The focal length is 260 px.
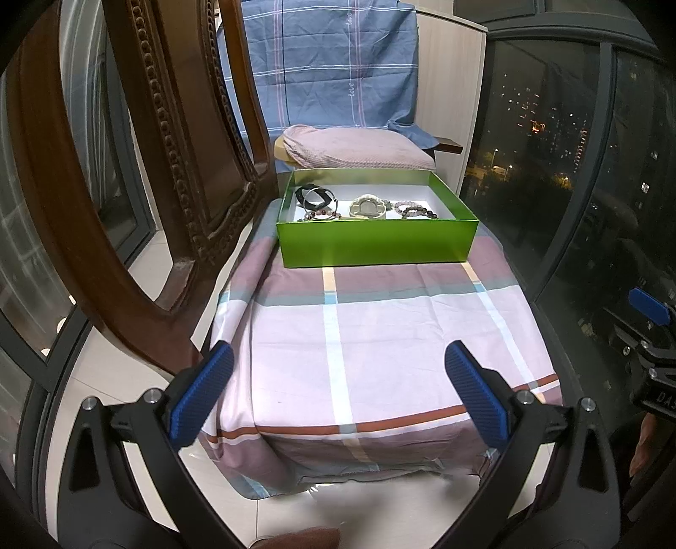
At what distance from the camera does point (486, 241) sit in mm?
401

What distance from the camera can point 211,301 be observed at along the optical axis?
270mm

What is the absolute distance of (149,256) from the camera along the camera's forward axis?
1011 millimetres

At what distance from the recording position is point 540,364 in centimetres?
22.2

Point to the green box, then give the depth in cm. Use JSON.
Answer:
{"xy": [376, 245], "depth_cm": 33.8}

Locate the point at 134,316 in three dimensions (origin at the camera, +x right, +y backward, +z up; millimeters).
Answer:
(-134, -130, -32)

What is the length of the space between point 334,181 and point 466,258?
0.923ft

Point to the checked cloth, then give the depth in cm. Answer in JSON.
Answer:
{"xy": [380, 338], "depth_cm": 26.9}

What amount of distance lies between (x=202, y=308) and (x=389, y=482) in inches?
21.78

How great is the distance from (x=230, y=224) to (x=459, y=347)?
0.273 meters

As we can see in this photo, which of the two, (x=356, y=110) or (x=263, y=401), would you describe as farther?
(x=356, y=110)

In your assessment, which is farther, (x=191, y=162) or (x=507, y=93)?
(x=507, y=93)

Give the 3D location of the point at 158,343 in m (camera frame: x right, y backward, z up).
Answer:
(-0.131, -0.150, -0.055)

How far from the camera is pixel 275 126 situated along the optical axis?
3.100ft

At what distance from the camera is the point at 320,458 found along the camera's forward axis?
23.8 cm

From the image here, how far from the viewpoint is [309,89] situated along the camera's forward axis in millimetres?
920

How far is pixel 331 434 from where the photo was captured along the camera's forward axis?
0.194m

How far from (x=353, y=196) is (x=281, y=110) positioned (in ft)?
2.435
